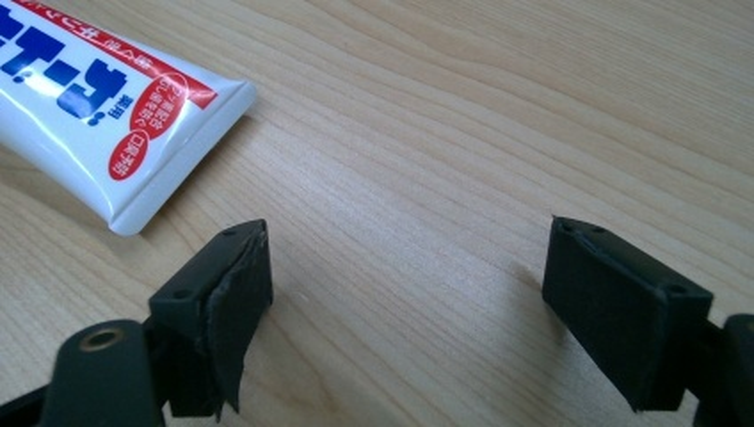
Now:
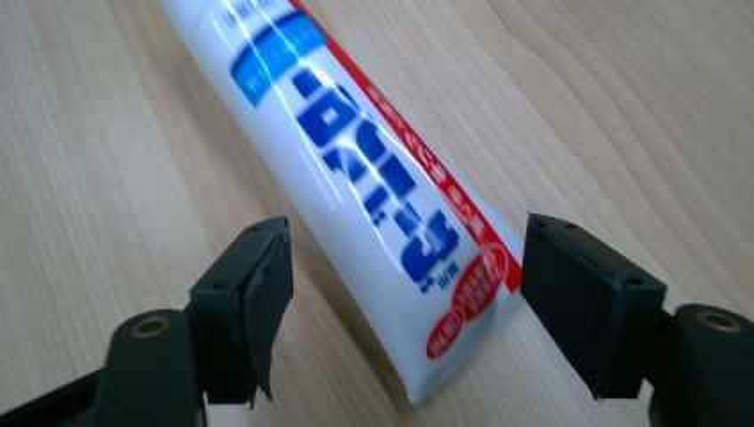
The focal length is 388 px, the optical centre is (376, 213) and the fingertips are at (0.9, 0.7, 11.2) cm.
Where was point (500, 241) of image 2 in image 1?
[175, 70]
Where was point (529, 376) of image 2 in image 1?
[266, 185]
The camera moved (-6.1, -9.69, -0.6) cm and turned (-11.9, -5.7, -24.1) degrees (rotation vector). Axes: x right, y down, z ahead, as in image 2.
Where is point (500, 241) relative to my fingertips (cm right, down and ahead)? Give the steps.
In image 1: (175, 70)
Lens distortion: small
With the camera's turn undone = (175, 70) rotated by (11.9, 5.7, 24.1) degrees = (297, -92)
Shift in y = -92 - 241 = -333 px
Pixels from centre = -92 - 213 = -305 px
Depth = (focal length × move down - pixels from centre × move ahead) / shift = (388 × (-9.69) - (-305) × (-0.6)) / (-333) = (-3759.72 - 183) / (-333) = -3942.72 / (-333) = 11.8 cm
Right of the camera = (x - centre x) × depth / focal length = (500 - 376) × 11.8 / 388 = 3.8 cm
Down from the camera = (y - centre y) × depth / focal length = (241 - 213) × 11.8 / 388 = 0.9 cm
Offset = (right, down, depth) - fingertips = (3.8, 0.9, 11.8) - (0.9, 0.7, 11.2) = (2.9, 0.2, 0.6) cm
Between the fingers? maybe
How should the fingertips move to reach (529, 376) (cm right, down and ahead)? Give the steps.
In image 1: (266, 185)
Lens distortion: small
With the camera's turn undone = (266, 185) rotated by (11.9, 5.7, 24.1) degrees = (340, 69)
Shift in y = 69 - 376 = -307 px
Pixels from centre = 69 - 213 = -144 px
Depth = (focal length × move down - pixels from centre × move ahead) / shift = (388 × (-9.69) - (-144) × (-0.6)) / (-307) = (-3759.72 - 86.4) / (-307) = -3846.12 / (-307) = 12.5 cm
Right of the camera = (x - centre x) × depth / focal length = (529 - 376) × 12.5 / 388 = 4.9 cm
Down from the camera = (y - centre y) × depth / focal length = (376 - 213) × 12.5 / 388 = 5.3 cm
Offset = (right, down, depth) - fingertips = (4.9, 5.3, 12.5) - (0.9, 0.7, 11.2) = (4.0, 4.6, 1.3) cm
Between the fingers? no
